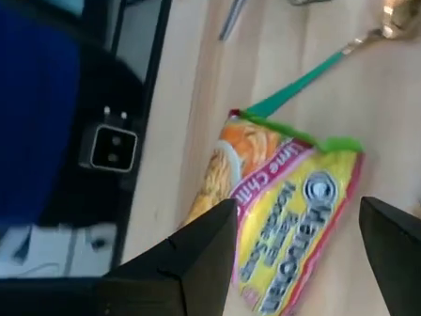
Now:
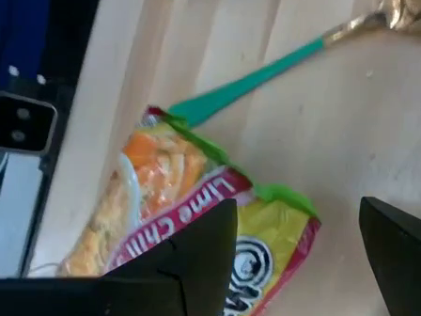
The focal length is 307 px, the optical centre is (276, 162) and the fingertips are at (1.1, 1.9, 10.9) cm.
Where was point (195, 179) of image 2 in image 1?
[275, 146]
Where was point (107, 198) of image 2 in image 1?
[212, 172]
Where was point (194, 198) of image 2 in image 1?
[279, 156]
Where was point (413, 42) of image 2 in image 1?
[403, 44]
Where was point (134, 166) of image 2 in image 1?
[232, 145]
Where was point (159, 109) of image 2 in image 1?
[238, 110]
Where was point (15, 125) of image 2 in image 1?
[111, 149]
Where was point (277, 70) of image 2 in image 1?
[313, 76]
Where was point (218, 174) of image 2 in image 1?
[290, 141]
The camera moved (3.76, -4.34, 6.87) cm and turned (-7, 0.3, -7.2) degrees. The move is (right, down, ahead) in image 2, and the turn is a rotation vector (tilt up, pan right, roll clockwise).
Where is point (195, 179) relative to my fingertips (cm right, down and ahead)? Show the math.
In image 1: (275, 146)
Lens distortion: small
Corrected for the turn = (275, 146) rotated by (7, -0.3, 7.2) degrees = (278, 108)
Parallax in x = 278 - 195 = 83 px
Pixels from centre = 278 - 276 = 2 px
Depth = (focal length * move right - pixels from centre * move ahead) / parallax = (307 * 3.76 - 2 * 6.87) / 83 = (1154.32 - 13.74) / 83 = 1140.58 / 83 = 13.7 cm
Right of the camera = (x - centre x) * depth / focal length = (195 - 276) * 13.7 / 307 = -3.6 cm
Down from the camera = (y - centre y) * depth / focal length = (179 - 162) * 13.7 / 307 = 0.8 cm
Offset = (right, down, depth) - fingertips = (-3.6, 0.8, 13.7) - (1.1, 1.9, 10.9) = (-4.7, -1.1, 2.8) cm
Would closing now pinch that exact spot? no
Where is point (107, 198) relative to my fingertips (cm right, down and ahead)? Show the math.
In image 1: (212, 172)
Lens distortion: small
Corrected for the turn = (212, 172) rotated by (7, -0.3, 7.2) degrees = (212, 126)
Parallax in x = 212 - 107 = 105 px
Pixels from centre = 212 - 276 = -64 px
Depth = (focal length * move right - pixels from centre * move ahead) / parallax = (307 * 3.76 - (-64) * 6.87) / 105 = (1154.32 - (-439.68)) / 105 = 1594 / 105 = 15.2 cm
Right of the camera = (x - centre x) * depth / focal length = (107 - 276) * 15.2 / 307 = -8.4 cm
Down from the camera = (y - centre y) * depth / focal length = (198 - 162) * 15.2 / 307 = 1.8 cm
Offset = (right, down, depth) - fingertips = (-8.4, 1.8, 15.2) - (1.1, 1.9, 10.9) = (-9.5, -0.1, 4.3) cm
Would closing now pinch that exact spot? no
